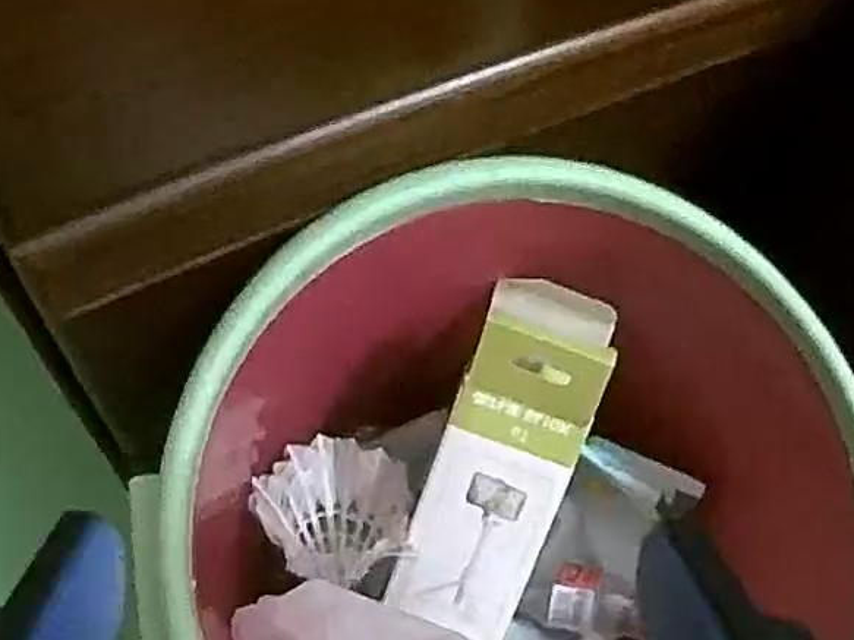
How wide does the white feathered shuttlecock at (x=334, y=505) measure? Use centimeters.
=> 6.1 centimeters
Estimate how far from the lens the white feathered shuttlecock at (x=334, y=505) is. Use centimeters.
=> 36.1 centimeters
